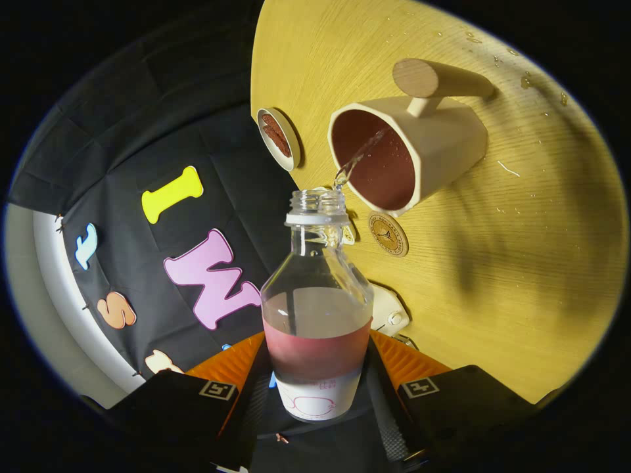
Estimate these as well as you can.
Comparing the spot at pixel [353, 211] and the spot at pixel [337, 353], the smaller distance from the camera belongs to the spot at pixel [337, 353].
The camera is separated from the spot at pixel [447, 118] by 9.8 centimetres.
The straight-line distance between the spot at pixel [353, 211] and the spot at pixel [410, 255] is 17.3 centimetres.
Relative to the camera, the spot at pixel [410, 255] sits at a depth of 34.7 centimetres.
